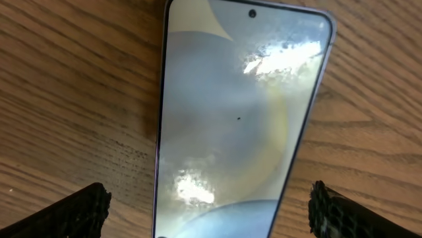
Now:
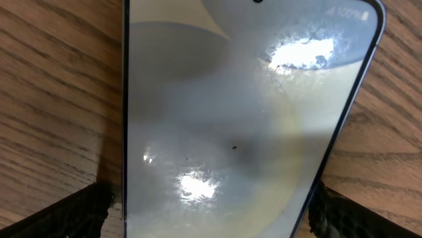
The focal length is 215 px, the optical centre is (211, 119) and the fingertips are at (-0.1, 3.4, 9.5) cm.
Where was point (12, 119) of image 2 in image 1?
[73, 104]
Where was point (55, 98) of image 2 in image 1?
[106, 88]
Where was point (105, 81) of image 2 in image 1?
[144, 75]
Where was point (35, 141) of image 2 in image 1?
[89, 122]
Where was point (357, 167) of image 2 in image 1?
[328, 133]
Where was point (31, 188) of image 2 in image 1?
[82, 160]
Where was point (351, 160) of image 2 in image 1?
[323, 128]
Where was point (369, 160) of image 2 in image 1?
[336, 127]
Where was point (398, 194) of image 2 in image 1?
[360, 154]
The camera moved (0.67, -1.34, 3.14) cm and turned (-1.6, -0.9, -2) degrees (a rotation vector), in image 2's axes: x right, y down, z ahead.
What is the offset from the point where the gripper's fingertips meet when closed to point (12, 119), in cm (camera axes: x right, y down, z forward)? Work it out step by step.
Same point in image 1: (73, 104)
Lens distortion: small
Without the rotation = (73, 104) rotated by (1.6, 0.9, 2) degrees = (78, 93)
Disparity in x = 78 − 12 = 66 px
Pixels from centre = 78 − 211 = -133 px
Depth = (focal length × move right − pixels from centre × move ahead) / disparity = (215 × 0.67 − (-133) × 3.14) / 66 = (144.05 − (-417.62)) / 66 = 561.67 / 66 = 8.5 cm
Right of the camera = (x − centre x) × depth / focal length = (12 − 211) × 8.5 / 215 = -7.9 cm
Down from the camera = (y − centre y) × depth / focal length = (119 − 119) × 8.5 / 215 = 0.0 cm
Offset = (right, down, depth) − fingertips = (-7.9, 0.0, 8.5) − (-0.1, 3.4, 9.5) = (-7.8, -3.4, -1.0) cm
Between the fingers? no
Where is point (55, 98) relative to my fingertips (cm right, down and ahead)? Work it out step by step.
Same point in image 1: (106, 88)
Lens distortion: small
Without the rotation = (106, 88) rotated by (1.6, 0.9, 2) degrees = (111, 79)
Disparity in x = 111 − 55 = 56 px
Pixels from centre = 111 − 211 = -100 px
Depth = (focal length × move right − pixels from centre × move ahead) / disparity = (215 × 0.67 − (-100) × 3.14) / 56 = (144.05 − (-314)) / 56 = 458.05 / 56 = 8.2 cm
Right of the camera = (x − centre x) × depth / focal length = (55 − 211) × 8.2 / 215 = -5.9 cm
Down from the camera = (y − centre y) × depth / focal length = (98 − 119) × 8.2 / 215 = -0.8 cm
Offset = (right, down, depth) − fingertips = (-5.9, -0.8, 8.2) − (-0.1, 3.4, 9.5) = (-5.8, -4.2, -1.3) cm
Between the fingers? no
